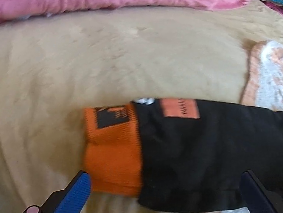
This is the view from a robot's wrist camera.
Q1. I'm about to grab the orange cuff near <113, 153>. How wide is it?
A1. 4.8 cm

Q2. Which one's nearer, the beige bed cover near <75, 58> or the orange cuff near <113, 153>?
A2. the orange cuff

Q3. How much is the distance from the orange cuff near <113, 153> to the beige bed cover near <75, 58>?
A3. 16.1 cm

